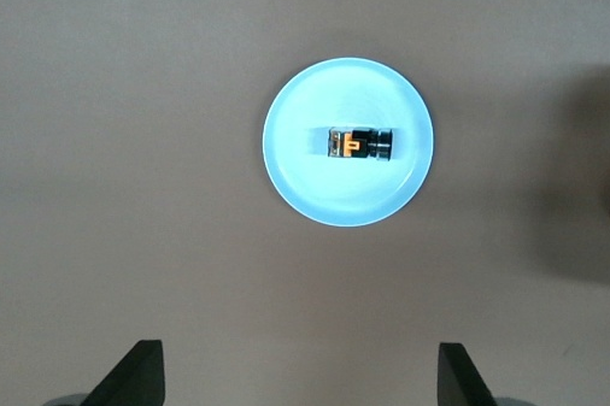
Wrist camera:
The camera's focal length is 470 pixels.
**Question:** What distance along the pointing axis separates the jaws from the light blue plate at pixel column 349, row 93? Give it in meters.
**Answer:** 0.357

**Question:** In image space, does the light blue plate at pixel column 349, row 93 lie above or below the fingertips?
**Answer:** above

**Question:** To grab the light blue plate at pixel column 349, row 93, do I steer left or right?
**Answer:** right

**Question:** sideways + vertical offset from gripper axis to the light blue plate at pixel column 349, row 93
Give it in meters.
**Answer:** 0.030 right, then 0.139 up

